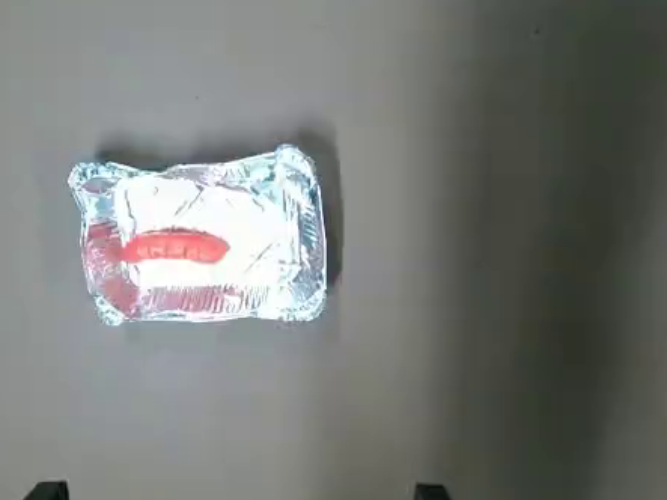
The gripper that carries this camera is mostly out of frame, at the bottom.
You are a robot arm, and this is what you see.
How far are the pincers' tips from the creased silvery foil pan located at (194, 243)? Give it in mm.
421 mm

